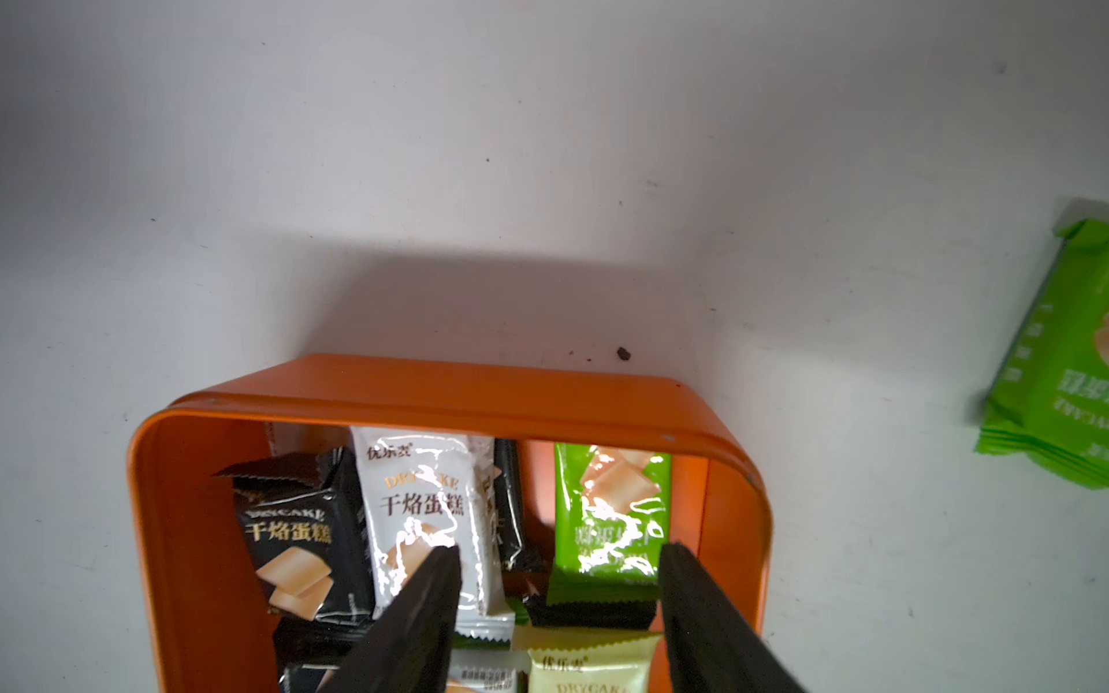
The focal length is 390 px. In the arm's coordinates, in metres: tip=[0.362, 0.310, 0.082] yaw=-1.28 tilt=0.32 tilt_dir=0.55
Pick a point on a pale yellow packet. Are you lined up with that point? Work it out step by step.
Pale yellow packet: pixel (579, 658)
Spot straight below the gripper: (568, 469)
Error right in the picture ~ 0.006 m
Error up in the picture ~ -0.063 m
Picture right, in the arm's axes = (cos(yaw), sin(yaw)) = (cos(-1.28), sin(-1.28)) = (0.287, -0.958)
Picture up, in the arm's axes = (-sin(yaw), cos(yaw)) = (0.958, 0.287)
Move = error right * picture right + error up * picture up = 0.006 * (0.287, -0.958) + (-0.063) * (0.958, 0.287) = (-0.059, -0.024) m
Target = tip + move = (0.362, 0.310) + (-0.059, -0.024) = (0.303, 0.286) m
Distance to move = sqrt((-0.059)**2 + (-0.024)**2) = 0.064 m
Lined up (within 0.02 m)? 0.064 >= 0.02, so no
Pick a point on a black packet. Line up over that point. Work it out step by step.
Black packet: pixel (298, 492)
Spot straight below the gripper: (568, 469)
Error right in the picture ~ -0.091 m
Error up in the picture ~ -0.004 m
Picture right, in the arm's axes = (cos(yaw), sin(yaw)) = (cos(-1.28), sin(-1.28)) = (0.287, -0.958)
Picture up, in the arm's axes = (-sin(yaw), cos(yaw)) = (0.958, 0.287)
Move = error right * picture right + error up * picture up = -0.091 * (0.287, -0.958) + (-0.004) * (0.958, 0.287) = (-0.030, 0.086) m
Target = tip + move = (0.362, 0.310) + (-0.030, 0.086) = (0.332, 0.396) m
Distance to move = sqrt((-0.030)**2 + 0.086**2) = 0.091 m
Already lined up (within 0.02 m)? 0.091 >= 0.02, so no
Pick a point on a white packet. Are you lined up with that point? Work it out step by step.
White packet: pixel (425, 474)
Spot straight below the gripper: (568, 469)
Error right in the picture ~ -0.048 m
Error up in the picture ~ 0.002 m
Picture right, in the arm's axes = (cos(yaw), sin(yaw)) = (cos(-1.28), sin(-1.28)) = (0.287, -0.958)
Picture up, in the arm's axes = (-sin(yaw), cos(yaw)) = (0.958, 0.287)
Move = error right * picture right + error up * picture up = -0.048 * (0.287, -0.958) + 0.002 * (0.958, 0.287) = (-0.012, 0.047) m
Target = tip + move = (0.362, 0.310) + (-0.012, 0.047) = (0.350, 0.357) m
Distance to move = sqrt((-0.012)**2 + 0.047**2) = 0.049 m
Lined up (within 0.02 m)? 0.049 >= 0.02, so no
